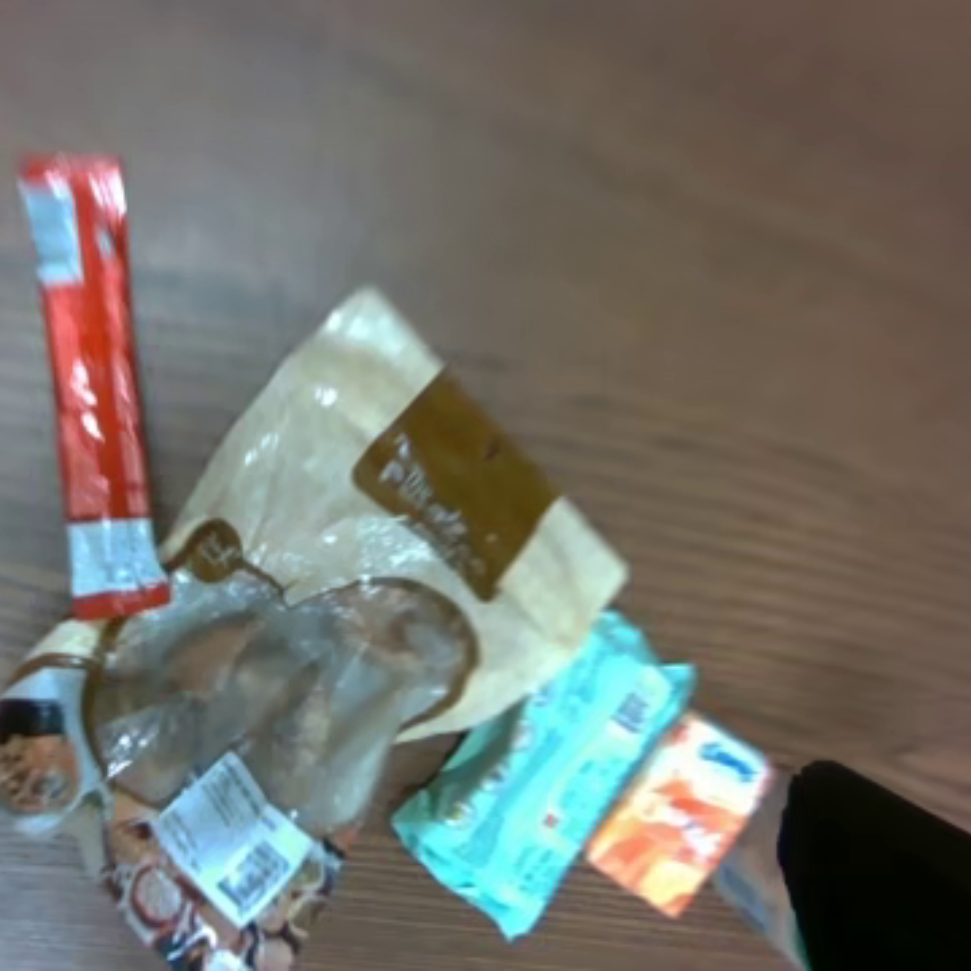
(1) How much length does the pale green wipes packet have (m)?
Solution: 0.126
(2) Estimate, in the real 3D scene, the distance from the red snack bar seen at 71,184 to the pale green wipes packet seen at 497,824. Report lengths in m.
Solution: 0.280
